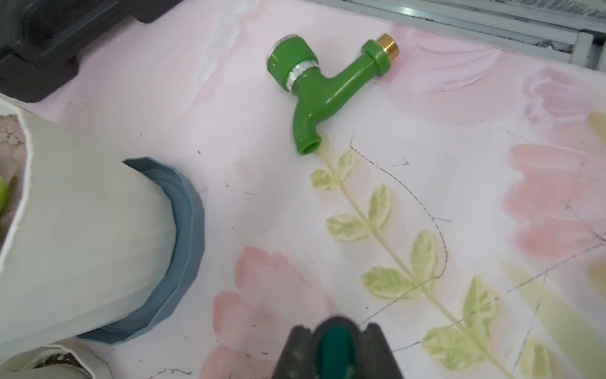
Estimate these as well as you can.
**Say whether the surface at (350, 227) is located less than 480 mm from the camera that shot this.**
Yep.

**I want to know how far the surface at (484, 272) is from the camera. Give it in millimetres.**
Around 200 mm.

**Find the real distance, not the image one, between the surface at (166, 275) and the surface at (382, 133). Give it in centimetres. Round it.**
Around 20 cm.

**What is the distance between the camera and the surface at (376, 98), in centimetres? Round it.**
Around 25 cm.

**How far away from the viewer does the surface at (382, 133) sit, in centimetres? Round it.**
Around 24 cm.

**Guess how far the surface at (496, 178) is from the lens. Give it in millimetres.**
Around 208 mm.

